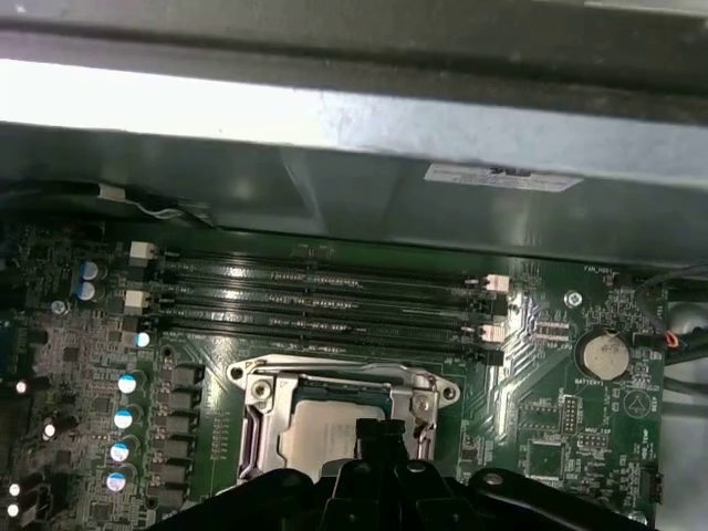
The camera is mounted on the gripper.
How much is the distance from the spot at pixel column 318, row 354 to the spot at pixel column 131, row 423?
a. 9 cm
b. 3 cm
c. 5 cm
a

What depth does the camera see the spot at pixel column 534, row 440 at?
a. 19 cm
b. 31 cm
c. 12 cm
a

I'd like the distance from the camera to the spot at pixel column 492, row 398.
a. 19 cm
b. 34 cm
a

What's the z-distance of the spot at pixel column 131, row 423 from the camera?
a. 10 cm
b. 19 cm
b

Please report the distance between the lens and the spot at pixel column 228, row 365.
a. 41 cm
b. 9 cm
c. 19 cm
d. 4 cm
c

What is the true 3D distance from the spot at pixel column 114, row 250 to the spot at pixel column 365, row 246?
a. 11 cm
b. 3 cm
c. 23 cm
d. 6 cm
a

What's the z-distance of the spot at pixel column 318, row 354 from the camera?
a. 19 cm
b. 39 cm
a

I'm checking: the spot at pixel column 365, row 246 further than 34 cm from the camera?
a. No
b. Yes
a

